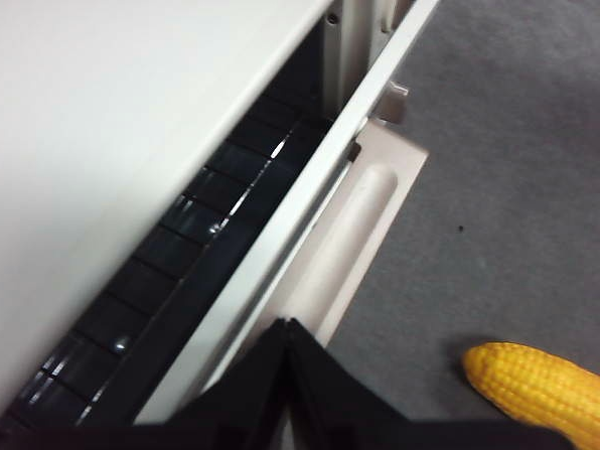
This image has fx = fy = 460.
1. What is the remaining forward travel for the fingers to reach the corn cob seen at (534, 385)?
Approx. 10.7 cm.
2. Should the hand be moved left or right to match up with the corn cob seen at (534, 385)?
Right.
